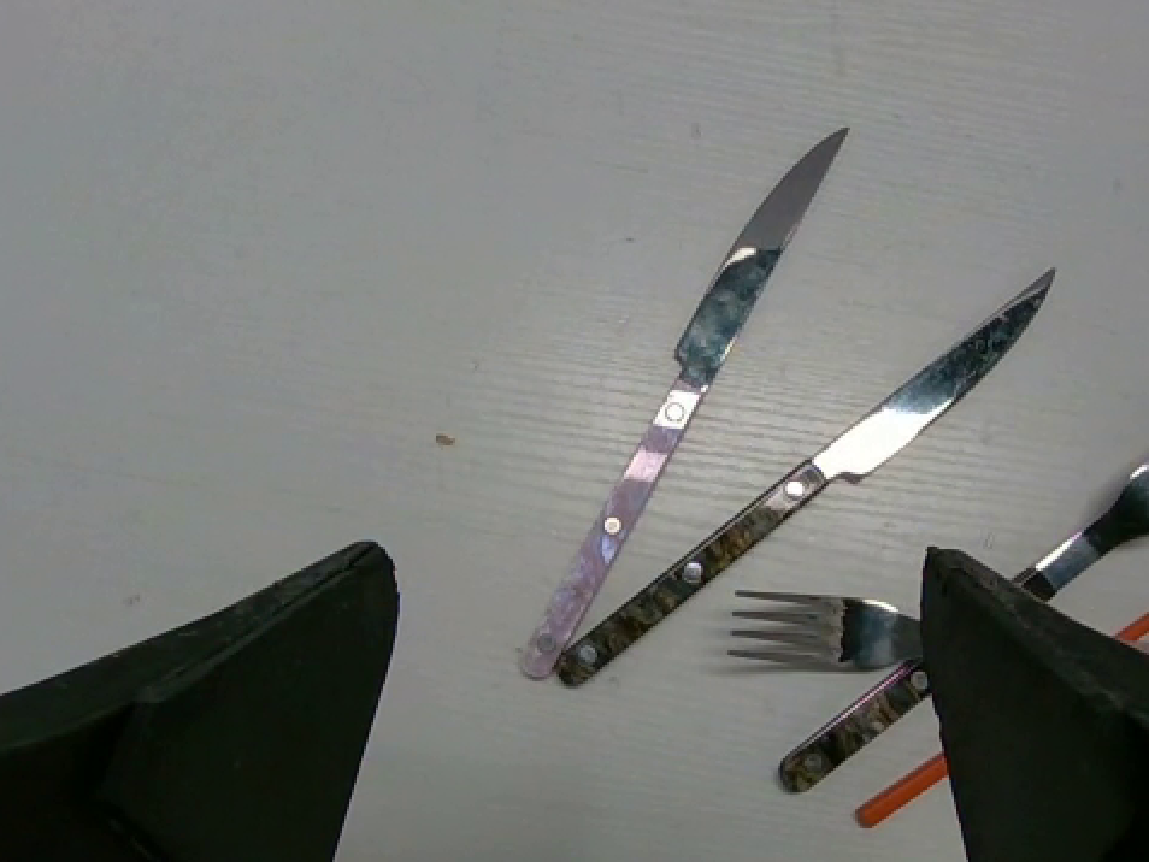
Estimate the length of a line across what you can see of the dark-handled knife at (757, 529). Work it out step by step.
Actual size ≈ 22.0 cm
Opposite edges: (563, 681), (1038, 311)
Apparent size = √((1038 − 563)² + (681 − 311)²) = 602 px
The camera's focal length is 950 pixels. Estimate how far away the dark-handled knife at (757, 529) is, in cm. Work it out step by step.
Depth = focal length × actual size / apparent size = 950 × 22.0 / 602 = 34.7 cm
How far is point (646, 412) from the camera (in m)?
0.343
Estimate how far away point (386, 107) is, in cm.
36.1
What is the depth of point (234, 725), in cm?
9.8
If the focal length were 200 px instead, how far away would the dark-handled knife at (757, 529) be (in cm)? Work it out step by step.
Depth = focal length × actual size / apparent size = 200 × 22.0 / 602 = 7.3 cm
